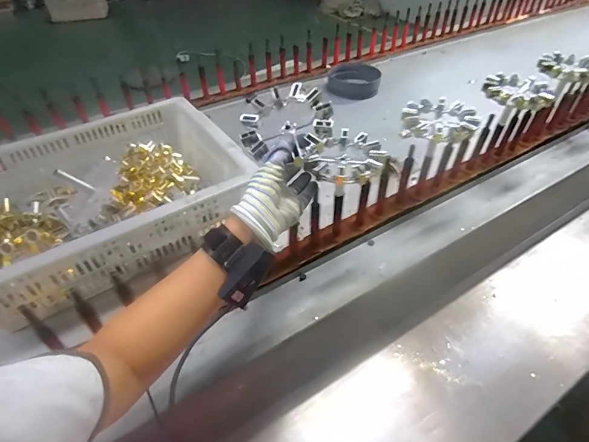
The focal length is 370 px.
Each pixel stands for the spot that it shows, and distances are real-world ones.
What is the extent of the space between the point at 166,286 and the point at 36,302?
0.985ft

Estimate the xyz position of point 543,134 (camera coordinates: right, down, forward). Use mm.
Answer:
(614, -212, 912)

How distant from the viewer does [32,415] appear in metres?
0.232

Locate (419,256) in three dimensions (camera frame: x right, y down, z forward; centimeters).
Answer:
(22.8, 6.5, 66.6)

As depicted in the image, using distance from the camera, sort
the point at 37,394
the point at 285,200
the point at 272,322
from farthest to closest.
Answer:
the point at 272,322
the point at 285,200
the point at 37,394

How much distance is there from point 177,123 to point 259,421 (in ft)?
2.083

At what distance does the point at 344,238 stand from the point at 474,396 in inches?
14.52

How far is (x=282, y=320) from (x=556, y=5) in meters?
1.923

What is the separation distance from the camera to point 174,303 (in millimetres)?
387

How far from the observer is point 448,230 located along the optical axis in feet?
2.311

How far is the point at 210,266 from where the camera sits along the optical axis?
1.329 ft

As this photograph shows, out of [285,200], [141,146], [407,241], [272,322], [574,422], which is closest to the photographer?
[285,200]

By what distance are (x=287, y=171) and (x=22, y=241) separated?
1.402 feet

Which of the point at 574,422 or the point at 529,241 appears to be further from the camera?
the point at 574,422

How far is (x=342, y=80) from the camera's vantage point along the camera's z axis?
1.149m

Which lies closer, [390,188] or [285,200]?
[285,200]

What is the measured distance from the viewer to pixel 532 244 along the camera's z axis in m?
0.915

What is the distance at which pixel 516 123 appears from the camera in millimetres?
803

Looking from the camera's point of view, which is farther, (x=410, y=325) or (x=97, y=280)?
(x=410, y=325)

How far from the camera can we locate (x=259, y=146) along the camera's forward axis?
48.4 centimetres

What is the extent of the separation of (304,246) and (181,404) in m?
0.310

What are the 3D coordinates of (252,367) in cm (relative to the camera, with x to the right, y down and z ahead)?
(-6.1, 21.3, 53.0)

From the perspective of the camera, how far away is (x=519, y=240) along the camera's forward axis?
2.998 feet
